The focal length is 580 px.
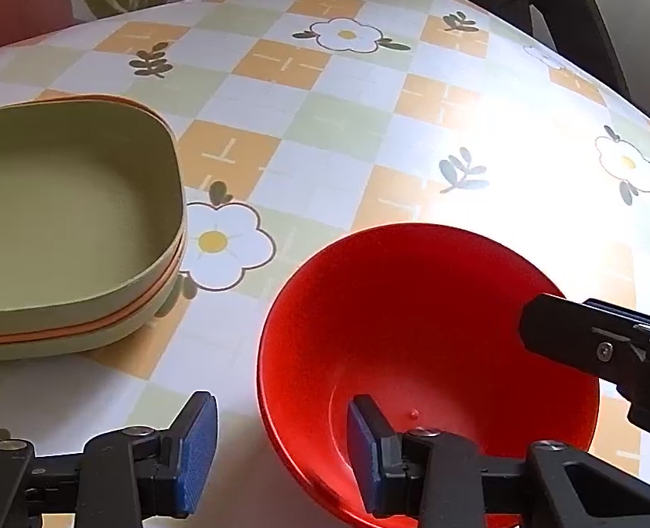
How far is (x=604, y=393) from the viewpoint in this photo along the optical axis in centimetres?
25.8

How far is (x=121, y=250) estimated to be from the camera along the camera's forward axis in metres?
0.258

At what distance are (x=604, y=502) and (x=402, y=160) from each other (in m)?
0.280

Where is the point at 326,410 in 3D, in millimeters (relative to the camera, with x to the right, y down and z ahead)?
(1, 50, 193)

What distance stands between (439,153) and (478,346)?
0.579ft

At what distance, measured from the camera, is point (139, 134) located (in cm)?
27.8

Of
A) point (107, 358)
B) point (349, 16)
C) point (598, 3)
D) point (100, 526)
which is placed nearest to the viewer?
point (100, 526)

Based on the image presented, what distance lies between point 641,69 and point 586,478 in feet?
3.260

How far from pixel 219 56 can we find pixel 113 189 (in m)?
0.160

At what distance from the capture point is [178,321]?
0.251 meters

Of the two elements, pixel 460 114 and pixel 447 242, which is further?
pixel 460 114

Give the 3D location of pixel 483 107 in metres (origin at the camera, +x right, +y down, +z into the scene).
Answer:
(0.114, -0.111, 0.392)

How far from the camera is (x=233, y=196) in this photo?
0.303 meters

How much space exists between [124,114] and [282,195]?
94mm

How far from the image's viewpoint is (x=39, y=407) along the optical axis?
21.4 centimetres

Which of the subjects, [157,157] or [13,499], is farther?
[157,157]

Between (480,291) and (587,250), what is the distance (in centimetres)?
15.1

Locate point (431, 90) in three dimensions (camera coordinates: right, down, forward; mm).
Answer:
(77, -123, 395)

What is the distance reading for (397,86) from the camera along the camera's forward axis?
15.42 inches

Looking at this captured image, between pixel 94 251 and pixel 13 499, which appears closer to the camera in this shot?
pixel 13 499

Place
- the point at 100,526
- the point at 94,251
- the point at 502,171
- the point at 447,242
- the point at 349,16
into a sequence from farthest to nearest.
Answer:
1. the point at 349,16
2. the point at 502,171
3. the point at 94,251
4. the point at 447,242
5. the point at 100,526

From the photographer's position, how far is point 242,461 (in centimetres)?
21.5

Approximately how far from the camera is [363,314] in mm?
207
